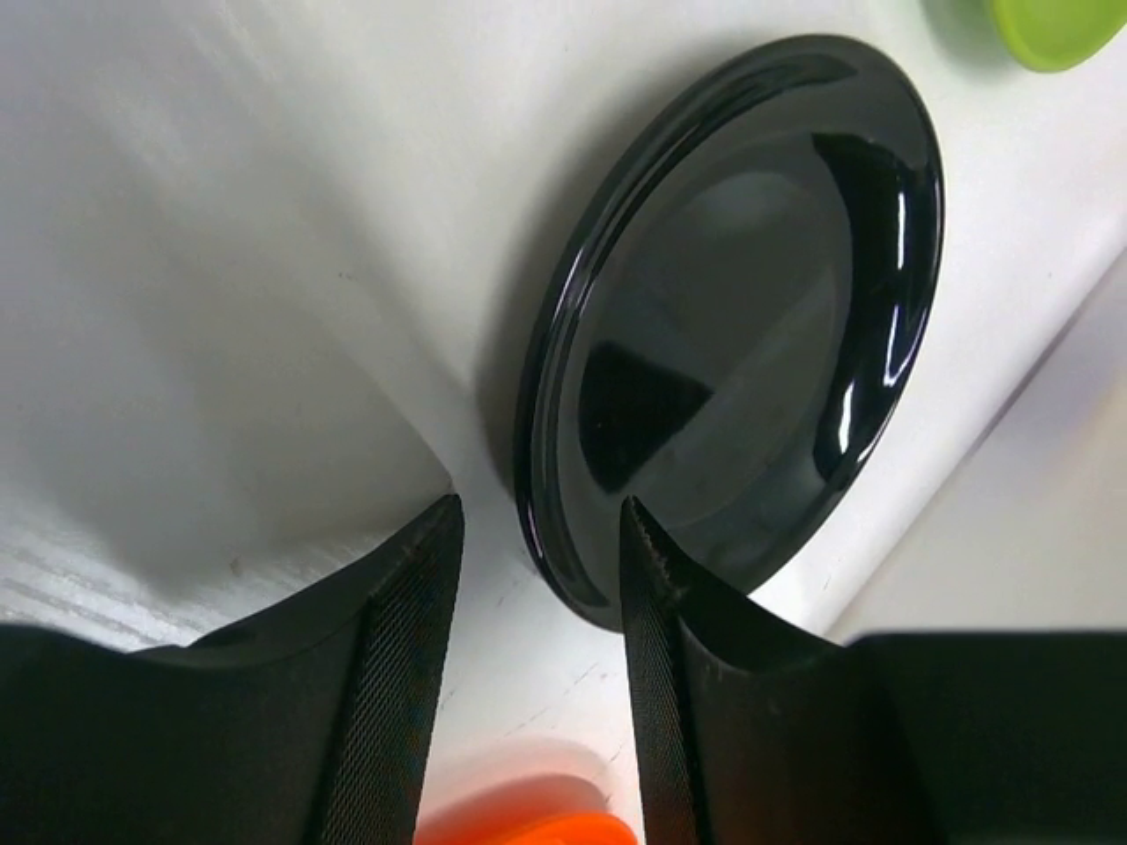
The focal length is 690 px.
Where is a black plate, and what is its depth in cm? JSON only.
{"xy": [729, 330], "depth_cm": 17.4}
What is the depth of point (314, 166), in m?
0.106
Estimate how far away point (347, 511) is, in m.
0.135
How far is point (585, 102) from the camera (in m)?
0.131
